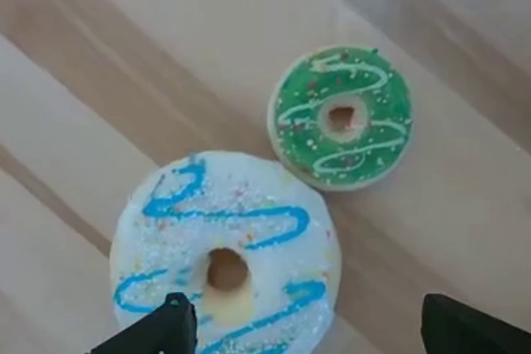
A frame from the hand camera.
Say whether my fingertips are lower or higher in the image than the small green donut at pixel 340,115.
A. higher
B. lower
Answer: B. lower
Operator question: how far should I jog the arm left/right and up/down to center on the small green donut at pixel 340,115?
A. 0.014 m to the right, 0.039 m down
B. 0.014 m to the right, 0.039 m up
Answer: B. 0.014 m to the right, 0.039 m up
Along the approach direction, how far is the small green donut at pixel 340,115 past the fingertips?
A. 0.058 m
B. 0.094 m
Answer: A. 0.058 m
